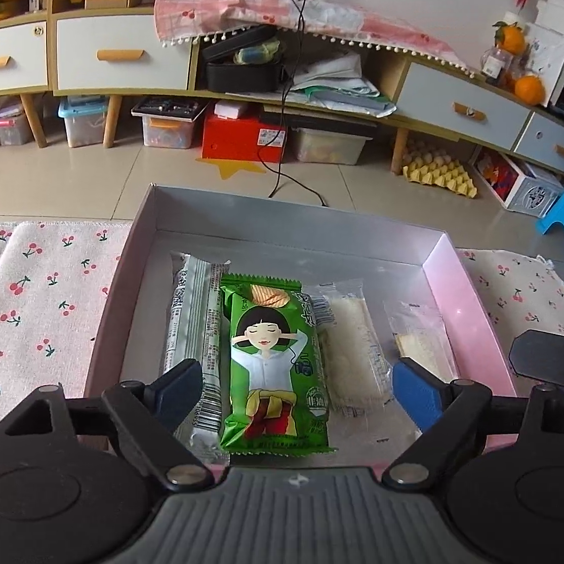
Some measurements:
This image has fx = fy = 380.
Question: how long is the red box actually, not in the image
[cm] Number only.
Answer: 22.3

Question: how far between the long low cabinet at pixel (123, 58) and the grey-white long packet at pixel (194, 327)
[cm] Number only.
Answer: 84.2

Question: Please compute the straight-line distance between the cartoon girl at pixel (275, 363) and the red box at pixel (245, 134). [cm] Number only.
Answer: 87.7

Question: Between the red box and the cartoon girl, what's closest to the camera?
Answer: cartoon girl

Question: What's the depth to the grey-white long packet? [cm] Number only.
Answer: 20.1

